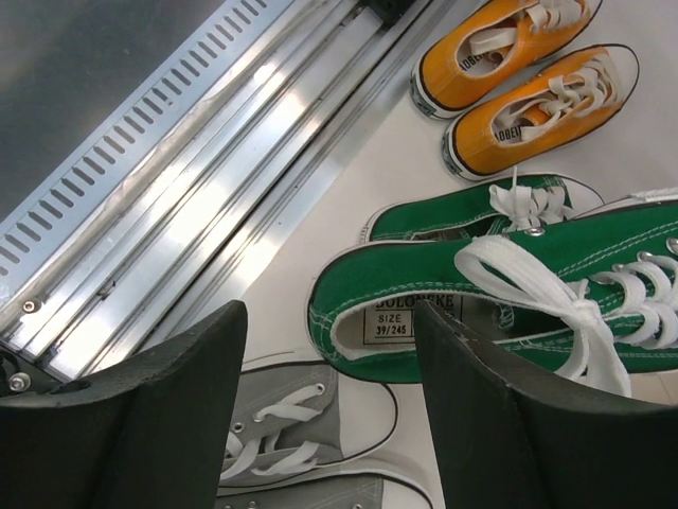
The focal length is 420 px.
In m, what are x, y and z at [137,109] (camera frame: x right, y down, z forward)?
(-0.160, -0.118, 0.327)

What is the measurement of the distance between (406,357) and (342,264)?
4.9 centimetres

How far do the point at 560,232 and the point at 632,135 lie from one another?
404 mm

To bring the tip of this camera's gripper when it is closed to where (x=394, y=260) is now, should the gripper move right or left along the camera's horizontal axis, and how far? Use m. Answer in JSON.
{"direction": "right", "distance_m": 0.027}

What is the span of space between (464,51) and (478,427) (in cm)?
36.1

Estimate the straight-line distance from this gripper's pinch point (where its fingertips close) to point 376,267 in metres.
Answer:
0.037

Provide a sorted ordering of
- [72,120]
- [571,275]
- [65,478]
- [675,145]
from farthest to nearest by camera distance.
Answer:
[675,145], [72,120], [571,275], [65,478]

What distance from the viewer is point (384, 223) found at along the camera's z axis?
346 mm

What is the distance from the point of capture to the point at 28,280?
299 millimetres

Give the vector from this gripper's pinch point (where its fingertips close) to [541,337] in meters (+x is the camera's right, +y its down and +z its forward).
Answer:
(0.087, 0.013, 0.020)

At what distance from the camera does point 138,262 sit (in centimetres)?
32.3

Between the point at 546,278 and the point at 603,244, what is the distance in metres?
0.070

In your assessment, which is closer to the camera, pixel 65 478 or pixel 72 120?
pixel 65 478

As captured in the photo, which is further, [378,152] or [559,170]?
[559,170]

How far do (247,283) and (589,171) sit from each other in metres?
0.391

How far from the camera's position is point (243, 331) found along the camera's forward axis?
5.77 inches

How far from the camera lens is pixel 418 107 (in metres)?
0.395

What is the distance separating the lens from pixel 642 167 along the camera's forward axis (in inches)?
19.00

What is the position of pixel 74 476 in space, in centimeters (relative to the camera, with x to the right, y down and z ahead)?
(-3.6, 3.0, 5.6)

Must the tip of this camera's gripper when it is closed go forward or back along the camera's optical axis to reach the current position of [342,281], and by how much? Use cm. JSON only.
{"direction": "forward", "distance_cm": 2.6}

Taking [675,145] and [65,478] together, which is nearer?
[65,478]

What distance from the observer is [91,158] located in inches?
12.44

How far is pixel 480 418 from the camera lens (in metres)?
0.084

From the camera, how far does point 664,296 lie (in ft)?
0.576

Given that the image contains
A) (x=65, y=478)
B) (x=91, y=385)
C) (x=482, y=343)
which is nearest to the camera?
(x=65, y=478)

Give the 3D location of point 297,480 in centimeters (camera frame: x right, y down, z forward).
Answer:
(-3.2, 16.9, 31.2)

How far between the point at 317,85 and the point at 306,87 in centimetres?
1.0
